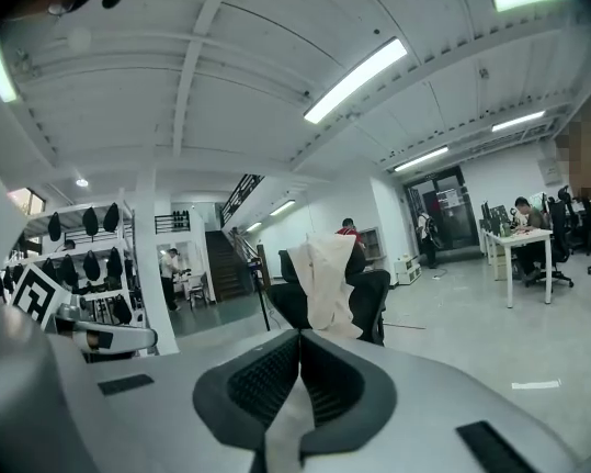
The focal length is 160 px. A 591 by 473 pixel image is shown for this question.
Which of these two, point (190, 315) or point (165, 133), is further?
point (190, 315)

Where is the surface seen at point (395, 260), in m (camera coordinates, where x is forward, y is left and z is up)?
(3.118, -2.095, -0.491)

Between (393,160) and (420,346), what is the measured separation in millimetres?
3798

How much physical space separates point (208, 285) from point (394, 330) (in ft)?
12.86

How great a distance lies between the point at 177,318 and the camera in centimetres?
286.8

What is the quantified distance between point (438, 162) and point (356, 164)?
2410 mm

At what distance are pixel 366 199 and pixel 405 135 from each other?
1.51 meters

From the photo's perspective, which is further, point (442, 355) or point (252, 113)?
point (252, 113)

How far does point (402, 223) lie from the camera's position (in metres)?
3.83

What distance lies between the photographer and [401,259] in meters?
3.04

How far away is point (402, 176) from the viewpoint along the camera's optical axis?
421.7cm

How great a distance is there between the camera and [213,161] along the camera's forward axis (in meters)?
2.39

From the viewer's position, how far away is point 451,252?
371.1 centimetres

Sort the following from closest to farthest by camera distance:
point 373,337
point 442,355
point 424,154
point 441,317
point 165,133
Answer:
1. point 373,337
2. point 442,355
3. point 441,317
4. point 165,133
5. point 424,154

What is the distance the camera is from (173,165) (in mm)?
2114

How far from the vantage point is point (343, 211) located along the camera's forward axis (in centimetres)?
373.9

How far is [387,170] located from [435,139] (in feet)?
5.02

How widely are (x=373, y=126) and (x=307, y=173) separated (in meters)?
1.58

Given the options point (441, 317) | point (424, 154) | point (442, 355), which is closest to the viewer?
point (442, 355)

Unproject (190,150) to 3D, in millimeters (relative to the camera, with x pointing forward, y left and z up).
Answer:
(2194, 1623, 1331)

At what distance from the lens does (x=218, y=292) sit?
3.95 meters

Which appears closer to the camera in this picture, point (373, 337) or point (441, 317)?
point (373, 337)

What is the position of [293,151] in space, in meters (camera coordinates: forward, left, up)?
(2.899, 0.049, 1.560)
